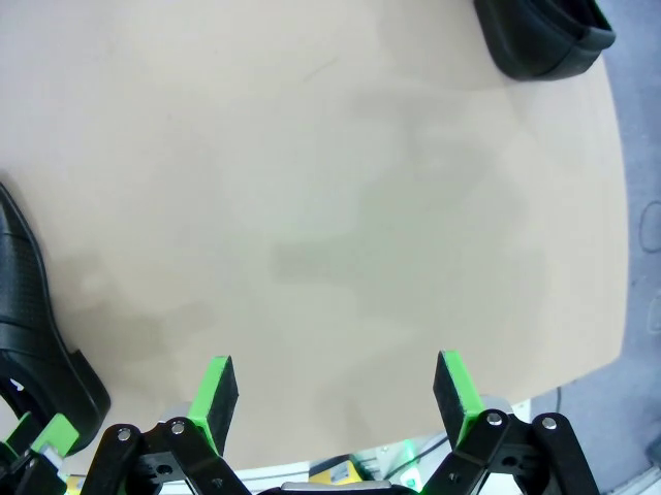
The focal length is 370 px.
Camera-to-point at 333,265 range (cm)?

28.5

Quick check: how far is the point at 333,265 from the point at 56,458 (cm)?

25.2

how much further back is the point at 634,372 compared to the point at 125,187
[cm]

112.0

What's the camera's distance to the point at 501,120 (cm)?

25.9

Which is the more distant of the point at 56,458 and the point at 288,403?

point at 288,403

